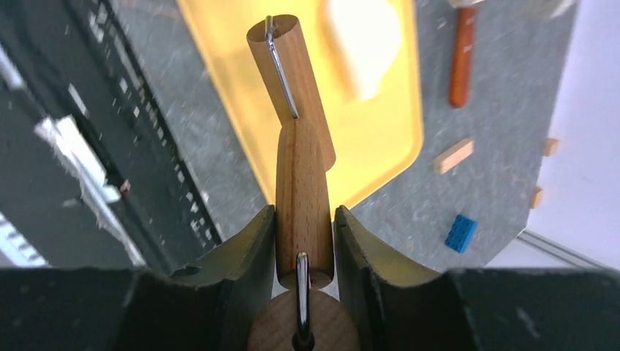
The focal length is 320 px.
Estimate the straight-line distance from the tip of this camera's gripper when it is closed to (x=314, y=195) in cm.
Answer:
1.3

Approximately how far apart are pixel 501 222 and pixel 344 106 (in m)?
0.57

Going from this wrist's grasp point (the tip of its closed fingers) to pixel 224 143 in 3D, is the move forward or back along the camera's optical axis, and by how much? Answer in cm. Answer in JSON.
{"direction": "forward", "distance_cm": 13.6}

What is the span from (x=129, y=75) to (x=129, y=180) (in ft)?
0.27

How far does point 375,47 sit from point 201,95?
0.570 ft

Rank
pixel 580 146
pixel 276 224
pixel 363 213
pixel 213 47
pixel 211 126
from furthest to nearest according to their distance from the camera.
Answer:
pixel 580 146
pixel 363 213
pixel 211 126
pixel 213 47
pixel 276 224

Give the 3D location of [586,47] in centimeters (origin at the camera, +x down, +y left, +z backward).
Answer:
(-23.8, -51.2, -57.9)

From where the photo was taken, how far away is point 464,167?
1.737ft

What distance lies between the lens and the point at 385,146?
1.301 feet

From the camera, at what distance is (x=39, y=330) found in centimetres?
3.1

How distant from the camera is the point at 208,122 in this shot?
10.64 inches

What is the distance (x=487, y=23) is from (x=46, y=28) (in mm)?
481

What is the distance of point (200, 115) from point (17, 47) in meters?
0.12

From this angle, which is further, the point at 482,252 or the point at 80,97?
the point at 482,252

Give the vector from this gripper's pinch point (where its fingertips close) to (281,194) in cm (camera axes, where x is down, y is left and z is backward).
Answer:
(-0.9, 1.0, 0.7)

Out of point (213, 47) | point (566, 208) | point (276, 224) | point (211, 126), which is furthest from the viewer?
point (566, 208)

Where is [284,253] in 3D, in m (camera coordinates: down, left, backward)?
(0.030, 0.009, -0.123)

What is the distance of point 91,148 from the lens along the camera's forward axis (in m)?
0.23

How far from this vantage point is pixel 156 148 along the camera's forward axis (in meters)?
0.25

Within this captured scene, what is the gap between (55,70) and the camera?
201 mm

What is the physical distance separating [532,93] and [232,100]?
56.4 cm

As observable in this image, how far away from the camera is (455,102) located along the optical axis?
0.40 metres

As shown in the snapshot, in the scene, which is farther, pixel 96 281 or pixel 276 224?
pixel 276 224

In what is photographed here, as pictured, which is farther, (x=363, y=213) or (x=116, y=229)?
(x=363, y=213)

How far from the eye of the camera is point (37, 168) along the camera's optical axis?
0.21m

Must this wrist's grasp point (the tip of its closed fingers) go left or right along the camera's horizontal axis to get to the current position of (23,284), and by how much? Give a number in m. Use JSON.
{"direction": "left", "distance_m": 0.029}

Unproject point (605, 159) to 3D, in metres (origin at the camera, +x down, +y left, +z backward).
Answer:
(-0.034, -0.596, -0.628)
